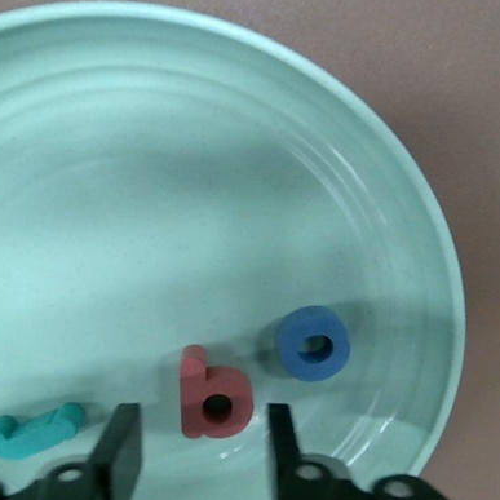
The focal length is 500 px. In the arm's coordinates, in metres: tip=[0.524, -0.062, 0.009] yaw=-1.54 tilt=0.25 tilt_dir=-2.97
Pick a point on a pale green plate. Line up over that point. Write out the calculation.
Pale green plate: pixel (79, 190)
Where the gripper would land: (202, 427)
Error right in the picture ≈ -0.036 m
Error up in the picture ≈ 0.077 m
Picture right, in the arm's axes = (cos(yaw), sin(yaw)) = (cos(-1.54), sin(-1.54)) = (0.031, -1.000)
Picture up, in the arm's axes = (-sin(yaw), cos(yaw)) = (1.000, 0.031)
Move = error right × picture right + error up × picture up = -0.036 × (0.031, -1.000) + 0.077 × (1.000, 0.031) = (0.076, 0.038) m
Target = tip + move = (0.524, -0.062) + (0.076, 0.038) = (0.600, -0.024) m
Distance to move = √(0.076² + 0.038²) = 0.085 m
Lined up before the move (within 0.02 m)? 0.085 ≥ 0.02, so no
